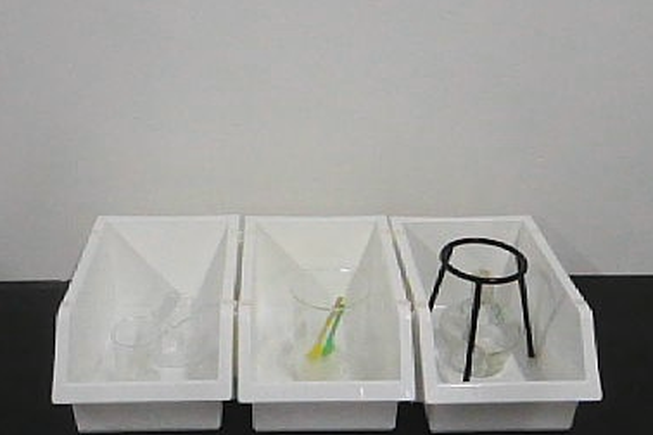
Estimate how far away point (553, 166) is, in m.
0.966
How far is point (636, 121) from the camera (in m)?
0.957
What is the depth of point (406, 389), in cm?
73.8
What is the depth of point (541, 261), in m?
0.854
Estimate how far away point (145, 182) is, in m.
0.964
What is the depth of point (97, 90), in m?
0.914
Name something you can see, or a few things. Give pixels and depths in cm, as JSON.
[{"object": "glass flask in right bin", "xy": [493, 351], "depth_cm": 86.3}, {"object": "glassware in left bin", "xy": [159, 346], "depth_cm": 87.6}, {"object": "beaker in middle bin", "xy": [325, 304], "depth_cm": 93.8}, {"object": "black wire tripod stand", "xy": [444, 256], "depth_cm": 92.1}]
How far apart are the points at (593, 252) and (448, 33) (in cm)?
32.9
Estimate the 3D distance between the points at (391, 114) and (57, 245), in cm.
41.4
